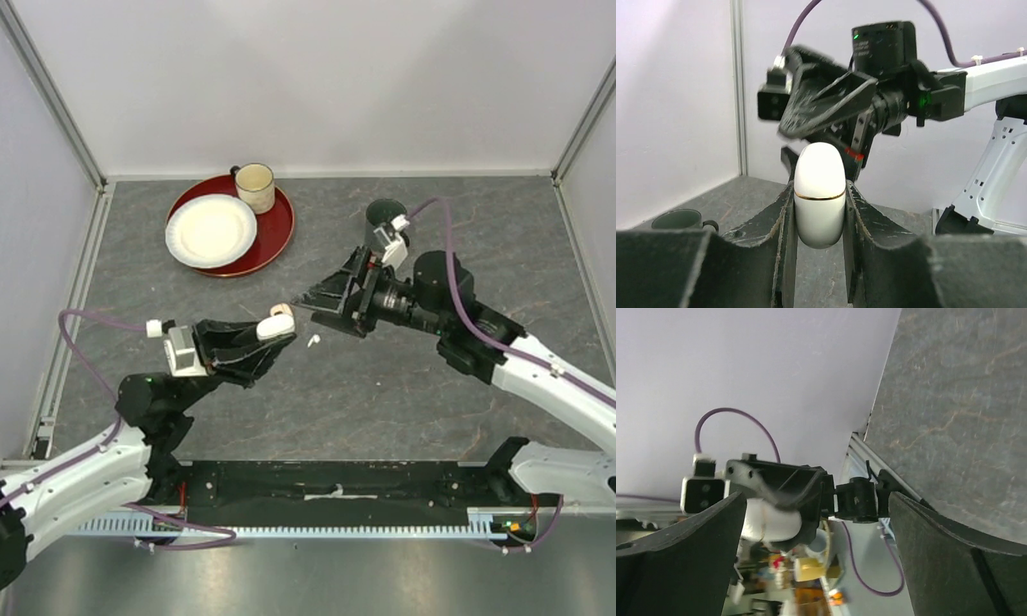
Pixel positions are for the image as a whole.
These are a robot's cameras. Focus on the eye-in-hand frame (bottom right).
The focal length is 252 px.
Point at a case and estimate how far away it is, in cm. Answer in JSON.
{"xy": [770, 522], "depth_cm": 16.6}
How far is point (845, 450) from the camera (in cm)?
82.1
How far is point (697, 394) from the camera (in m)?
0.626
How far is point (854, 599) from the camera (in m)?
0.718
